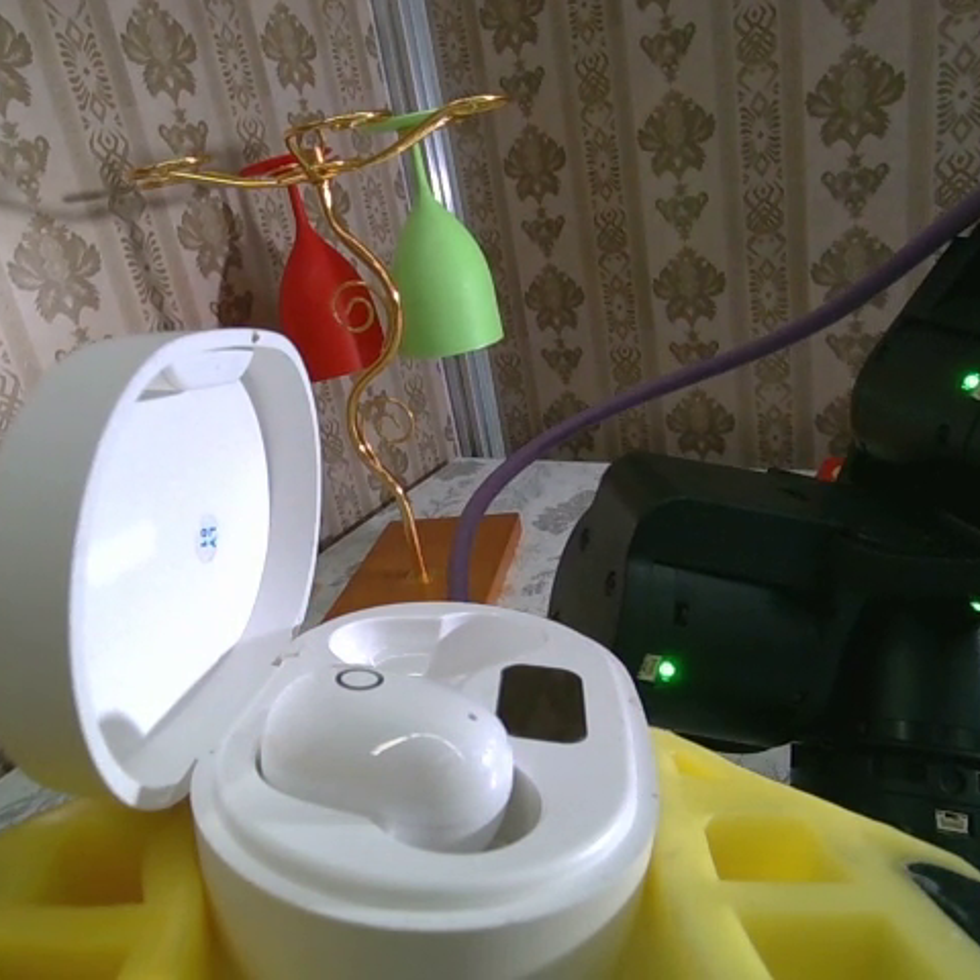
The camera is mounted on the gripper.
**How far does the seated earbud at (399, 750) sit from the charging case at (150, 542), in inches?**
1.3 inches

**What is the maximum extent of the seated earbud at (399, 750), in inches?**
0.9 inches

